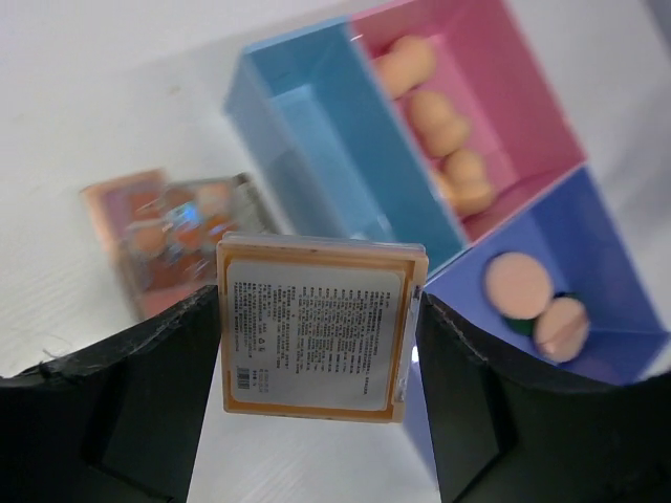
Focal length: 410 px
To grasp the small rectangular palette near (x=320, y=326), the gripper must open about 7 cm.
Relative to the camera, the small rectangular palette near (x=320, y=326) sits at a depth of 14 cm.
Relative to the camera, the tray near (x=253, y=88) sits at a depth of 23 cm.
